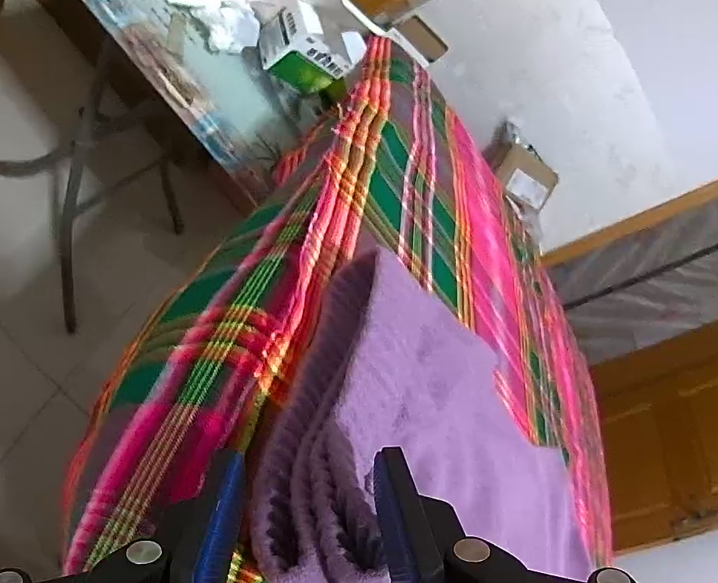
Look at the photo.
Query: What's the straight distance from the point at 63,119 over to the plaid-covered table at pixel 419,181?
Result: 92.0 cm
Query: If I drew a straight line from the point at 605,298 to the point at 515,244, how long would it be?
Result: 163.0 cm
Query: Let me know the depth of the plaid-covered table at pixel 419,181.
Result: 38.6 cm
